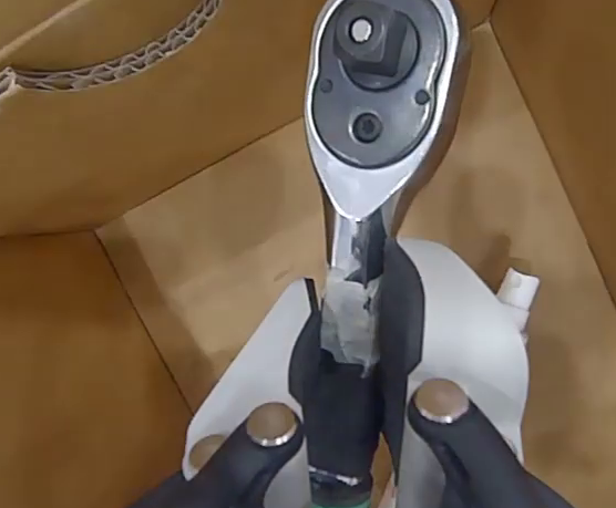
Is the surface at column 602, row 187 in excess of 50 cm from the lens? Reply YES or NO. -> NO
Report the depth value at the ratchet wrench seen at column 386, row 84. Round it. -> 11 cm
checking depth order, the surface at column 41, row 65 or the surface at column 264, row 124 nearer the camera? -> the surface at column 41, row 65
Compute the depth of the surface at column 350, row 193 in camera coordinates. Round it. -> 12 cm
Find the depth of the surface at column 574, row 145. Round it. -> 20 cm
Checking: how far is the surface at column 542, row 91 from my camera right now? Round it. -> 21 cm
I need the actual distance from the surface at column 90, row 452 to the ratchet wrench seen at column 386, row 84, not the on-screen one. Round it. -> 18 cm
